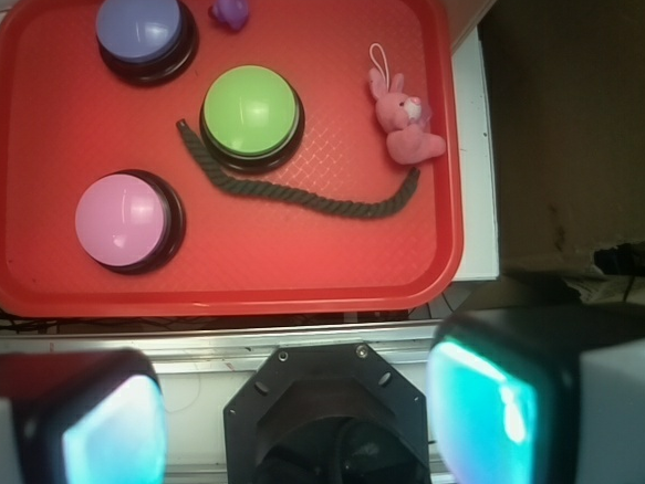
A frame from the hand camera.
[request] Is the surface at [363, 336] further away from the camera than the surface at [491, 23]? True or false?
[reply] false
[request] what depth is the surface at [550, 263] at
[reply] Approximately 33.3 centimetres.
[request] What's the depth of the surface at [326, 23] in this frame?
[reply] Maybe 32.6 centimetres.
